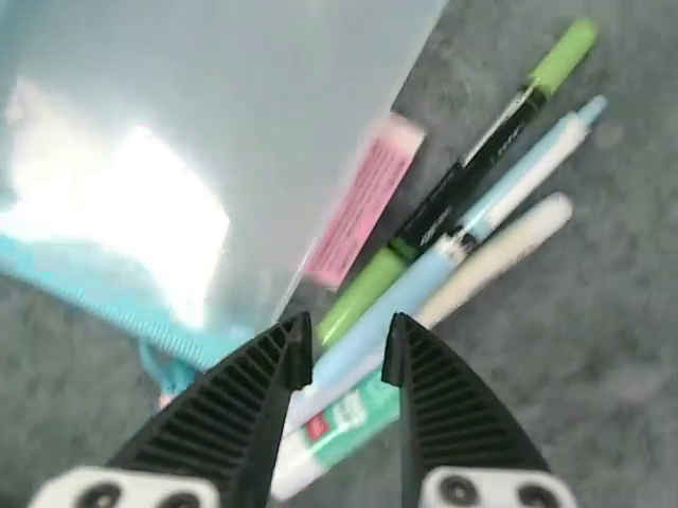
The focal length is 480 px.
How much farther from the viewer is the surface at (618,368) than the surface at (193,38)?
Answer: Depth difference is 1.4 inches.
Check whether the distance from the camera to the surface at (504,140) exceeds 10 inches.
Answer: No
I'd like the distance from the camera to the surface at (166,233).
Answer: The surface at (166,233) sits about 6.6 inches away.
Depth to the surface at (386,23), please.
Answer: Estimated at 6.2 inches.
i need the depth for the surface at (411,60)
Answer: About 6.3 inches.
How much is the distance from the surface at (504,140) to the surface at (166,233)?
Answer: I'd say 4.8 inches.
